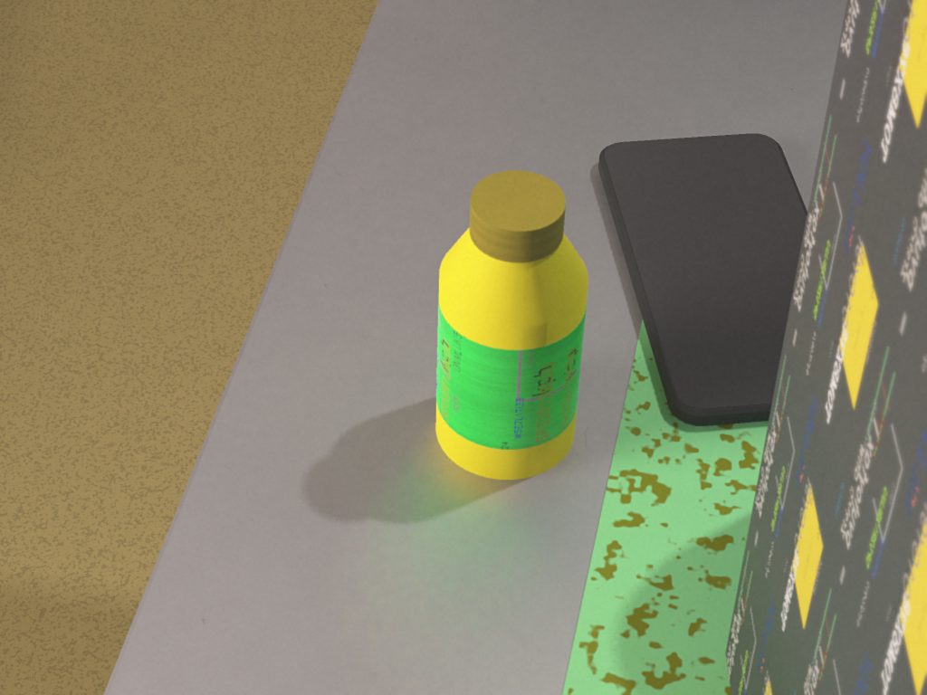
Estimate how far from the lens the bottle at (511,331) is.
63.7cm
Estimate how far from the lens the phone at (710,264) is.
75.4cm
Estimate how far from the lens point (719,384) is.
70.8cm
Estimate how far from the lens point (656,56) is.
86.5cm
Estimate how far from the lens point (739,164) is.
79.8cm
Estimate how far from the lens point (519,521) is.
67.2cm
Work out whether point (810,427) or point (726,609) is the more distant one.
point (726,609)
